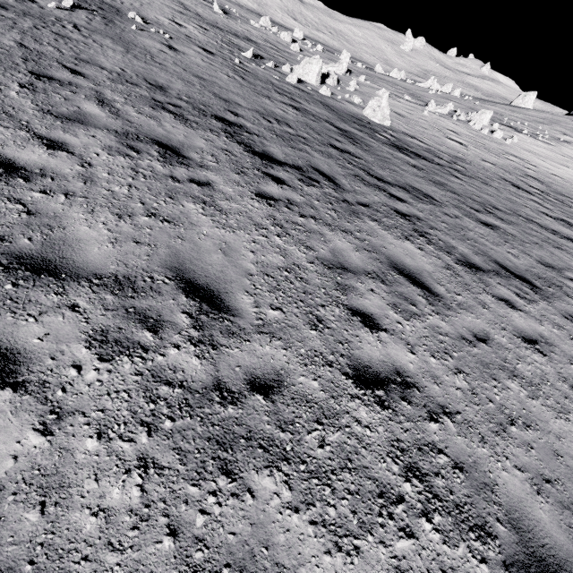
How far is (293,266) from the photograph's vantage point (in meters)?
4.60

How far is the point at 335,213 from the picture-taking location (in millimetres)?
6488

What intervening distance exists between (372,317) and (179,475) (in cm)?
319

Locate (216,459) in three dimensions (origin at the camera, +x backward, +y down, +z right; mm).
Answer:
(-2393, 1447, -587)

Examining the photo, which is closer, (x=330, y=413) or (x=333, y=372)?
(x=330, y=413)

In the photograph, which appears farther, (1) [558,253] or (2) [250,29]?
(2) [250,29]

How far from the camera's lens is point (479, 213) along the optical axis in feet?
34.3

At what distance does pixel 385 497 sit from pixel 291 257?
131 inches

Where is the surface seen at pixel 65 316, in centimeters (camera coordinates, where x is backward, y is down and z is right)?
(-281, 29, -216)

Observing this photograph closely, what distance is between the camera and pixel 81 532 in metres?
1.86

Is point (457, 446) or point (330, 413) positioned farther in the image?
point (457, 446)

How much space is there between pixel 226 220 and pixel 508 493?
16.7 ft

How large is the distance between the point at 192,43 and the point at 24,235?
55.1ft

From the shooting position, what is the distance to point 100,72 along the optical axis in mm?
7754

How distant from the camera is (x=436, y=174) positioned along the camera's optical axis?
1252 centimetres

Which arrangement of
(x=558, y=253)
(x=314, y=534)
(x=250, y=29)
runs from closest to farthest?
1. (x=314, y=534)
2. (x=558, y=253)
3. (x=250, y=29)

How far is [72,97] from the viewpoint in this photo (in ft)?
20.2

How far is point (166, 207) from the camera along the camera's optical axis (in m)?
4.56

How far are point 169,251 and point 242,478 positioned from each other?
2859mm

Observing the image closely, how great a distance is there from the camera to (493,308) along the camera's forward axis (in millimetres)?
5883

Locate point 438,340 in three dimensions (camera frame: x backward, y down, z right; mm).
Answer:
(-4512, 853, 2390)

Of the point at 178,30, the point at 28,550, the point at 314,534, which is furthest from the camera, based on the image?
the point at 178,30

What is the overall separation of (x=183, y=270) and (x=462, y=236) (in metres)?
7.90
